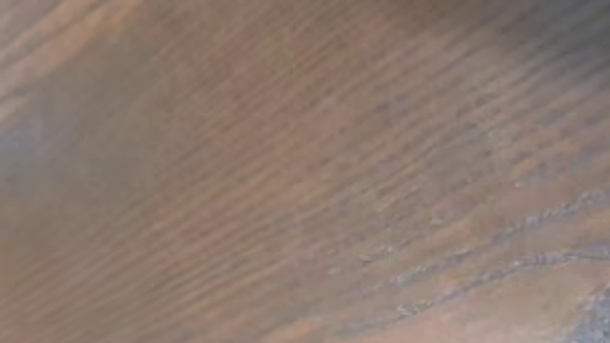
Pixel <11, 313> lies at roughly 13 in from the camera.
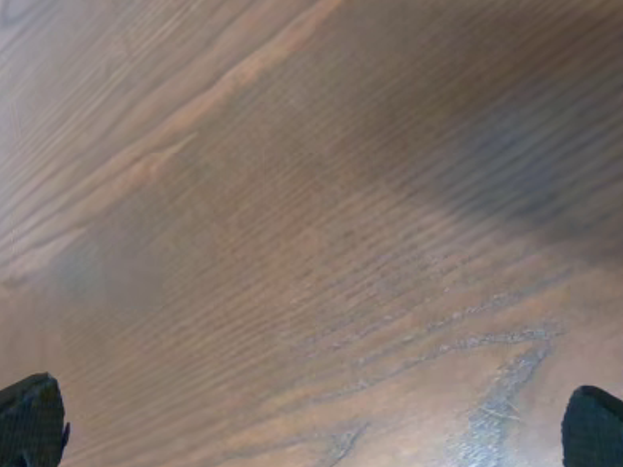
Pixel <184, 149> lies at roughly 12 in from the camera.
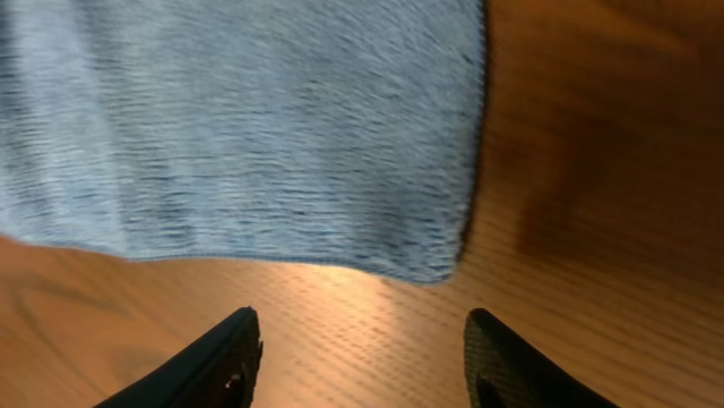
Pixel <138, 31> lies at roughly 6 in from the camera.
